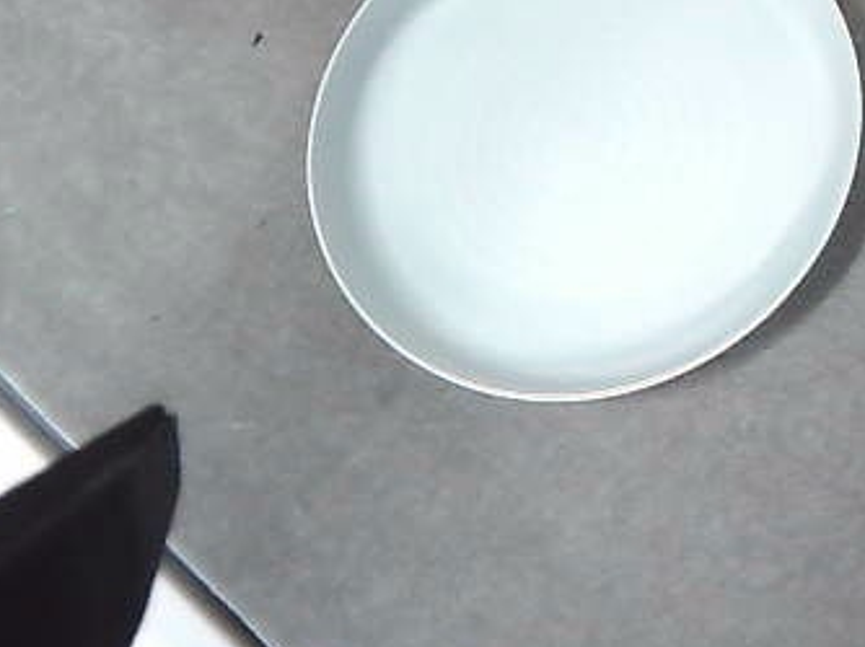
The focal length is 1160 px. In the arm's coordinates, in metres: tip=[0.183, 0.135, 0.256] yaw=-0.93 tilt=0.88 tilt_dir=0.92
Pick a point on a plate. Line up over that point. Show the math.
Plate: pixel (584, 133)
Spot straight below the gripper: (791, 633)
Offset right in the picture ≈ -0.055 m
Offset up in the picture ≈ 0.156 m
Picture right, in the arm's axes = (cos(yaw), sin(yaw)) = (cos(-0.93), sin(-0.93)) = (0.598, -0.802)
Picture up, in the arm's axes = (-sin(yaw), cos(yaw)) = (0.802, 0.598)
Move = offset right · picture right + offset up · picture up = -0.055 · (0.598, -0.802) + 0.156 · (0.802, 0.598) = (0.092, 0.137) m
New position = tip + move = (0.183, 0.135) + (0.092, 0.137) = (0.275, 0.272) m
Length of the move = √(0.092² + 0.137²) = 0.165 m
Lined up to begin with (within 0.02 m)? 0.165 ≥ 0.02, so no
